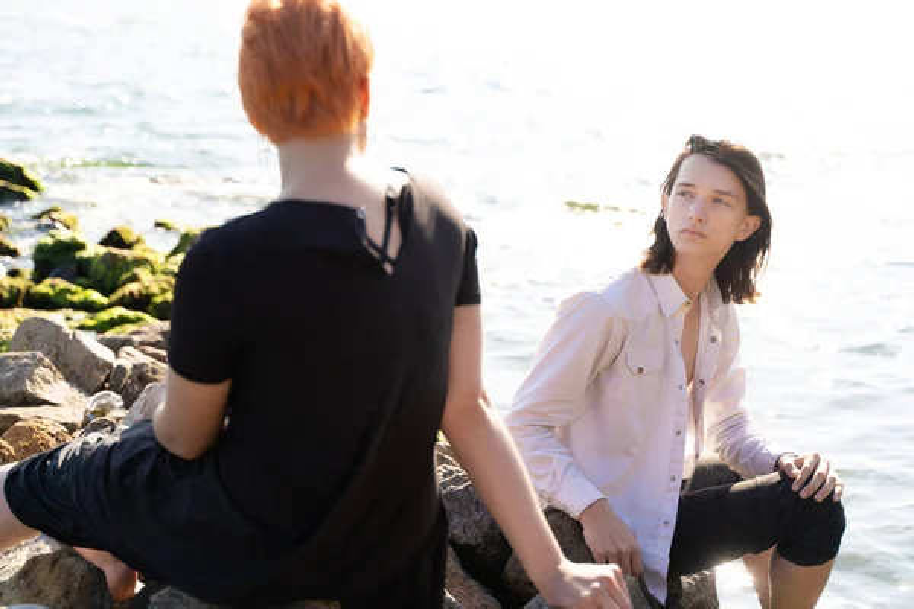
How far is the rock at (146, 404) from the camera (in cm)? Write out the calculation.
Edges: (162, 381), (130, 426)
True span ≈ 12.6 cm
Span in pixels = √((162 - 130)² + (426 - 381)²) = 55 px
Focal length ≈ 1390 px
Distance = focal length × true span / span in pixels = 1390 × 12.6 / 55 = 318.4 cm
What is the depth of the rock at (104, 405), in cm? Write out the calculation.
Edges: (83, 410), (126, 410)
True span ≈ 17.3 cm
Span in pixels = 126 - 83 = 43 px
Distance = focal length × true span / span in pixels = 1390 × 17.3 / 43 = 559.2 cm
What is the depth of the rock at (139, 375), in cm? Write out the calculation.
Edges: (153, 357), (126, 408)
True span ≈ 27.5 cm
Span in pixels = √((153 - 126)² + (408 - 357)²) = 58 px
Distance = focal length × true span / span in pixels = 1390 × 27.5 / 58 = 659.1 cm
